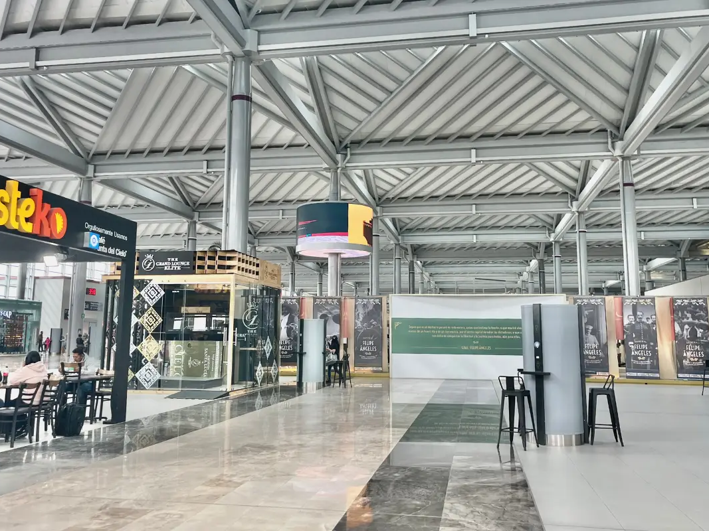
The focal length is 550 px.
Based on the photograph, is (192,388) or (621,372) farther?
(621,372)

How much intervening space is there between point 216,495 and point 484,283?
5222cm

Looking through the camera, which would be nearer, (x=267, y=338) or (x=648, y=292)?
(x=267, y=338)

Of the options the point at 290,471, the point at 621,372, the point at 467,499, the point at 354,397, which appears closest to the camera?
the point at 467,499

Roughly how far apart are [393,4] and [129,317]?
8714 millimetres

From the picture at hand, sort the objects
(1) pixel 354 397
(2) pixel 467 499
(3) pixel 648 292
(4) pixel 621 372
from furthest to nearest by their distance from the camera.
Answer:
1. (3) pixel 648 292
2. (4) pixel 621 372
3. (1) pixel 354 397
4. (2) pixel 467 499

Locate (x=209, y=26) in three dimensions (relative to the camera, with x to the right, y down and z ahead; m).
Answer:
(-3.09, -5.11, 11.66)

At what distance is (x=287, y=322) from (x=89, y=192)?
9.34 m

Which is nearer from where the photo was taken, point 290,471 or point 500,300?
point 290,471

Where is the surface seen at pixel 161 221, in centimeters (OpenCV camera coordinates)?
(-982, -224, 2769)

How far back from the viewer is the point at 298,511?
413cm

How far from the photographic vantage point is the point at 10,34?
43.6 ft

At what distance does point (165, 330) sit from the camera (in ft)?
39.5

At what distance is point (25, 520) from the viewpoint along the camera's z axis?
387 cm

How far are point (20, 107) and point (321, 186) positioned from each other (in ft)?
39.9

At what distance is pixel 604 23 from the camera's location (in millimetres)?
11402

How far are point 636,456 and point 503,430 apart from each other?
1.44 meters

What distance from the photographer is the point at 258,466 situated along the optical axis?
18.0ft

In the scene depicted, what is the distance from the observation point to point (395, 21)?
12155 millimetres

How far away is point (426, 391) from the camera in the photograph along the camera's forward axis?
13.1m

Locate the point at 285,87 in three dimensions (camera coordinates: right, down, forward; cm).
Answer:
(-188, -486, 1490)

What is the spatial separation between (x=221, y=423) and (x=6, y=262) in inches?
168

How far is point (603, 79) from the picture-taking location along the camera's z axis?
15.5 metres
